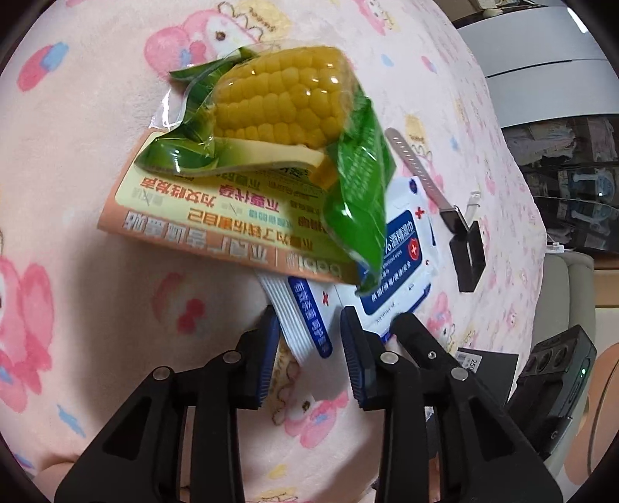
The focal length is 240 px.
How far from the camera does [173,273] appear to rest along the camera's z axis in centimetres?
8.6

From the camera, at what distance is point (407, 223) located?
0.164m

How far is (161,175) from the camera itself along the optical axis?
7.2cm

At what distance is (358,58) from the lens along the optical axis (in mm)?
148

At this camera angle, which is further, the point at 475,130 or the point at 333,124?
the point at 475,130

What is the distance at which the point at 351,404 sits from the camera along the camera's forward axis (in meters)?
0.152

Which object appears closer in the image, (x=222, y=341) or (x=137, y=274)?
(x=137, y=274)

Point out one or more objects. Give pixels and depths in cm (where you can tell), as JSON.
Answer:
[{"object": "orange printed sachet", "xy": [217, 217], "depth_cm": 8.2}, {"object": "grey cabinet", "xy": [542, 77]}, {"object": "vacuum-packed corn cob", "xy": [282, 101], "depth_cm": 7.2}, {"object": "grey watch strap", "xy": [414, 163], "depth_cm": 19.3}, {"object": "black square box", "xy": [468, 259], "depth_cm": 23.8}]

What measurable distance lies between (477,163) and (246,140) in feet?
1.386

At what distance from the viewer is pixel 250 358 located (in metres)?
0.079

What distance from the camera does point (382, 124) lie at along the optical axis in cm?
16.5

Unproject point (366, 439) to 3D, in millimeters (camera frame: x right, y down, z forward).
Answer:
(54, 174, 165)

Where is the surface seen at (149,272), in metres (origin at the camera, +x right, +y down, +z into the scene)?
(-0.064, 0.008, 0.080)

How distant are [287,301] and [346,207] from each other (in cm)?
5.6

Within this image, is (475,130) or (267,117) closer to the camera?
(267,117)

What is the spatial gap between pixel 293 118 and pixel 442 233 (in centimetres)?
21.8

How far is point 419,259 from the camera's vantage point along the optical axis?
172 millimetres

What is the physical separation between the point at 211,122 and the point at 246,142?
0.019 metres
